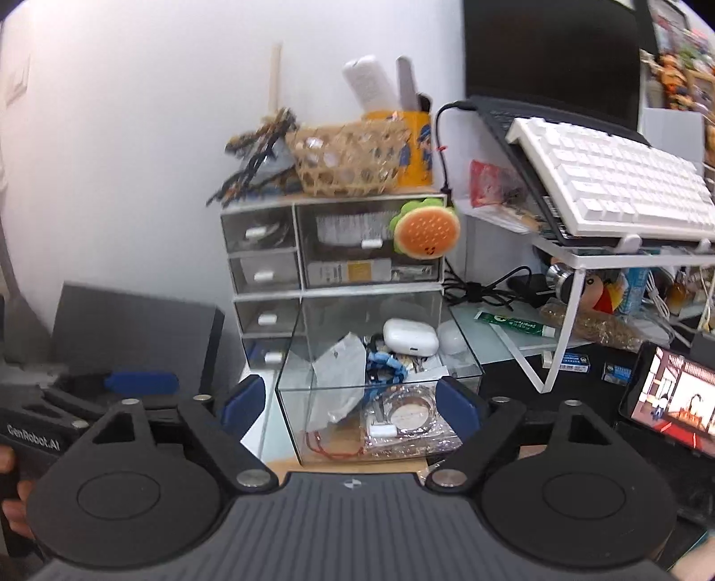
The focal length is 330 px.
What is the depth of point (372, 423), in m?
0.231
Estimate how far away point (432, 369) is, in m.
0.299
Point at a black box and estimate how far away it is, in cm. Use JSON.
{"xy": [134, 330], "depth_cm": 42.7}
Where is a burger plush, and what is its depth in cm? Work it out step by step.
Pixel: (425, 231)
Endpoints: (420, 201), (430, 258)
Apparent span = √((430 - 420)² + (258 - 201)²) = 58 px
Actual span ≈ 5.3 cm
Distance = focal length × actual span / apparent span = 330 × 5.3 / 58 = 30.2 cm
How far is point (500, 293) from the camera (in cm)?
46.2
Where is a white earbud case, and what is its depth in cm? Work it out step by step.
Pixel: (410, 337)
Endpoints: (382, 334), (438, 342)
Apparent span = √((438 - 382)² + (342 - 334)²) = 57 px
Actual span ≈ 6.0 cm
Distance = focal length × actual span / apparent span = 330 × 6.0 / 57 = 34.7 cm
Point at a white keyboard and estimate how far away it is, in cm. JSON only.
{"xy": [616, 183], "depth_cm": 22.3}
